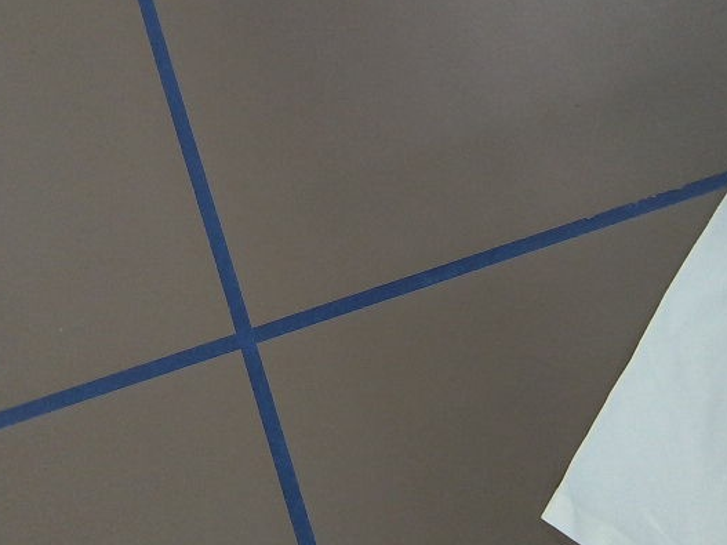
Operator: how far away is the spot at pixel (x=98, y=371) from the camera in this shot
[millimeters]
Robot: About 392 millimeters
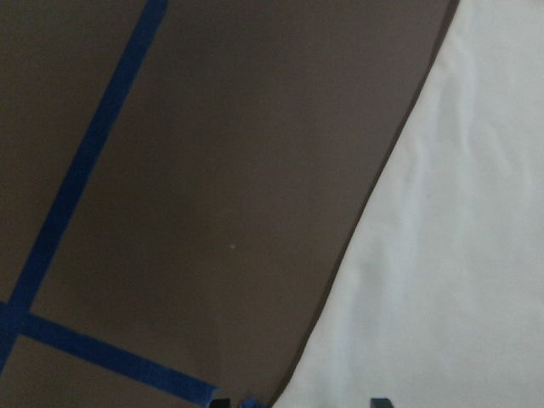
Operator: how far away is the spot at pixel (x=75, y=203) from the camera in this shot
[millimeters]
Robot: About 176 millimeters
